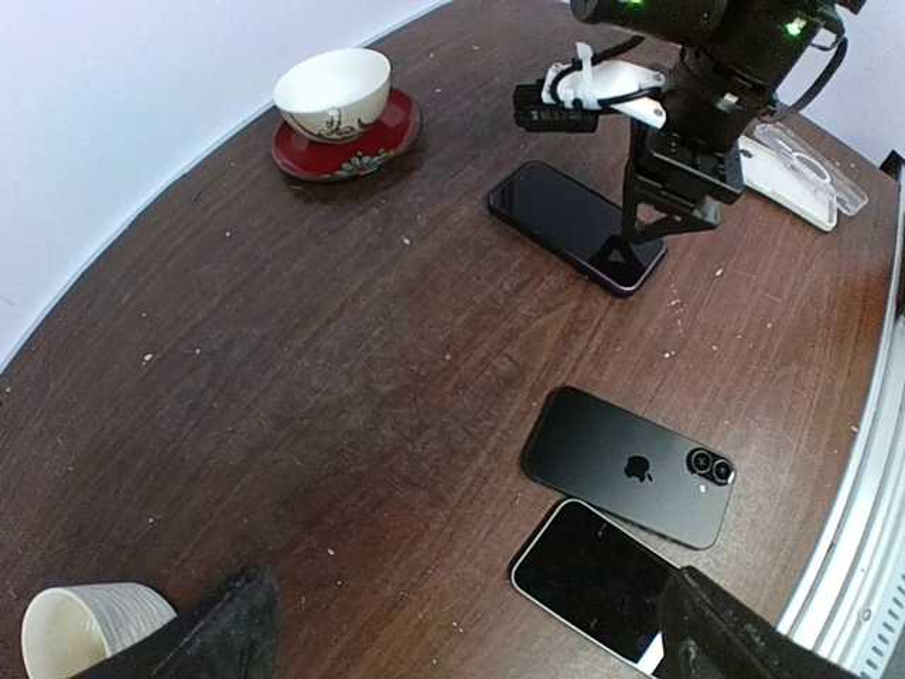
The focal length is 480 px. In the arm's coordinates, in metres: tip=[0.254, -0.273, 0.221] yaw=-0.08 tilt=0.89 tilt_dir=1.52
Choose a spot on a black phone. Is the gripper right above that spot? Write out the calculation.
Black phone: at (596, 451)
Where the gripper would land: (482, 586)
Gap right in the image ≈ 0.077 m
Gap up in the image ≈ 0.087 m
Image right, in the arm's axes = (cos(yaw), sin(yaw)) = (cos(-0.08), sin(-0.08)) = (0.997, -0.080)
Image up, in the arm's axes = (-sin(yaw), cos(yaw)) = (0.080, 0.997)
Move = gap right × image right + gap up × image up = 0.077 × (0.997, -0.080) + 0.087 × (0.080, 0.997) = (0.084, 0.081) m
Target = tip + move = (0.254, -0.273) + (0.084, 0.081) = (0.338, -0.192) m
Length of the move = √(0.084² + 0.081²) = 0.117 m
Lined up (within 0.02 m)? 0.117 ≥ 0.02, so no
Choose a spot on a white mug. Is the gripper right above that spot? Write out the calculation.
White mug: at (344, 105)
Where the gripper would land: (482, 586)
Gap right in the image ≈ -0.116 m
Gap up in the image ≈ 0.372 m
Image right, in the arm's axes = (cos(yaw), sin(yaw)) = (cos(-0.08), sin(-0.08)) = (0.997, -0.080)
Image up, in the arm's axes = (-sin(yaw), cos(yaw)) = (0.080, 0.997)
Move = gap right × image right + gap up × image up = -0.116 × (0.997, -0.080) + 0.372 × (0.080, 0.997) = (-0.086, 0.380) m
Target = tip + move = (0.254, -0.273) + (-0.086, 0.380) = (0.168, 0.107) m
Length of the move = √((-0.086)² + 0.380²) = 0.390 m
Lined up (within 0.02 m)? 0.390 ≥ 0.02, so no
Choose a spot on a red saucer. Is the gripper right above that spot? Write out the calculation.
Red saucer: at (313, 161)
Where the gripper would land: (482, 586)
Gap right in the image ≈ -0.161 m
Gap up in the image ≈ 0.365 m
Image right, in the arm's axes = (cos(yaw), sin(yaw)) = (cos(-0.08), sin(-0.08)) = (0.997, -0.080)
Image up, in the arm's axes = (-sin(yaw), cos(yaw)) = (0.080, 0.997)
Move = gap right × image right + gap up × image up = -0.161 × (0.997, -0.080) + 0.365 × (0.080, 0.997) = (-0.131, 0.377) m
Target = tip + move = (0.254, -0.273) + (-0.131, 0.377) = (0.123, 0.104) m
Length of the move = √((-0.131)² + 0.377²) = 0.399 m
Lined up (within 0.02 m)? 0.399 ≥ 0.02, so no
